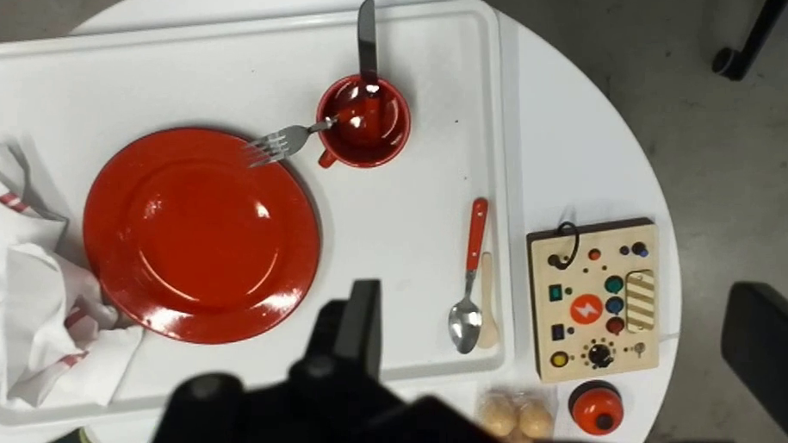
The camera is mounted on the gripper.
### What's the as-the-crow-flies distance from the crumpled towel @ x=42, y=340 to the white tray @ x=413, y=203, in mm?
around 419 millimeters

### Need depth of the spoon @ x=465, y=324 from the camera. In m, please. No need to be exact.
around 0.76 meters

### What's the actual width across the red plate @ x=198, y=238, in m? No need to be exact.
around 0.26 meters

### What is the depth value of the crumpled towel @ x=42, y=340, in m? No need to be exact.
around 0.66 meters

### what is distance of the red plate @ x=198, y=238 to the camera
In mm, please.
around 716 millimeters

